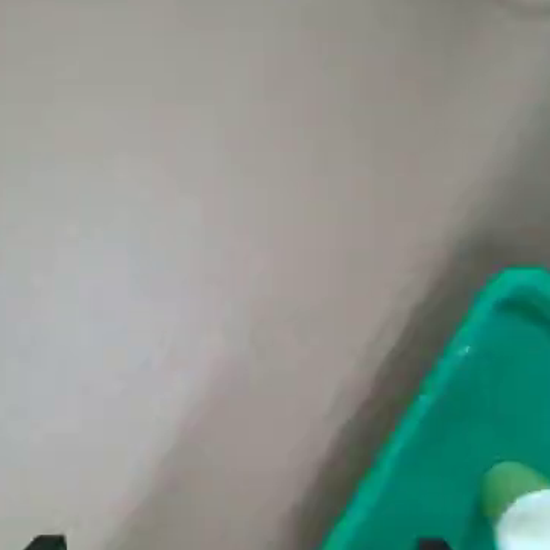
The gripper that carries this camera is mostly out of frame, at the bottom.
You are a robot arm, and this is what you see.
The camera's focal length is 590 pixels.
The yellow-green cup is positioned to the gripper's right.
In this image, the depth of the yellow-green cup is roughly 39 cm.
